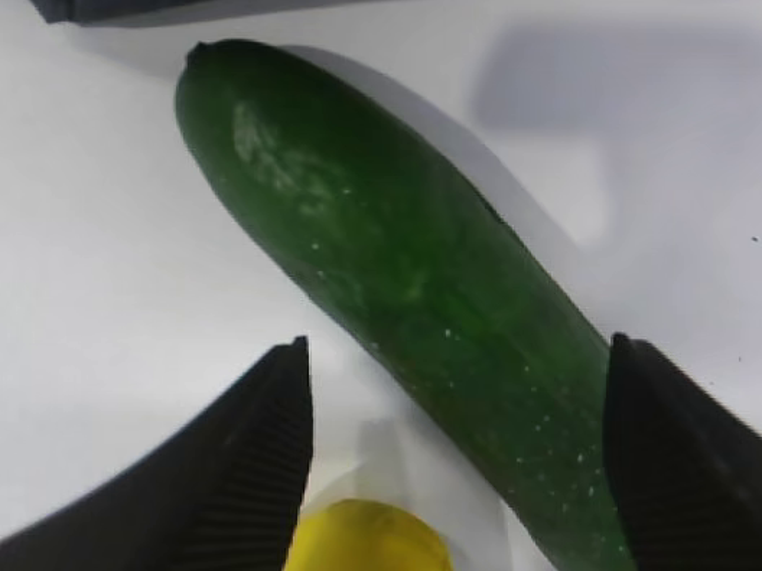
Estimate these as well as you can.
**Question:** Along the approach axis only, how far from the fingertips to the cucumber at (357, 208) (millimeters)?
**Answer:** About 17 mm along the axis.

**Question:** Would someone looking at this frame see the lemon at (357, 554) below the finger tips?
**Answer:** Yep.

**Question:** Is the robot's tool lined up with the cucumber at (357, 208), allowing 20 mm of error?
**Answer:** Nope.

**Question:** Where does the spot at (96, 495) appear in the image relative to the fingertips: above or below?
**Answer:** In the image, the spot at (96, 495) is below the fingertips.

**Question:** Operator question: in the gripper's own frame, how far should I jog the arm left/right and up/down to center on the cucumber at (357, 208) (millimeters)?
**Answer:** Move the gripper 18 mm to the left and 25 mm up.

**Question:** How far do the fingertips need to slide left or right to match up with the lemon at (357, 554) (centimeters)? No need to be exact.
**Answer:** I'd say 2 cm to the left.

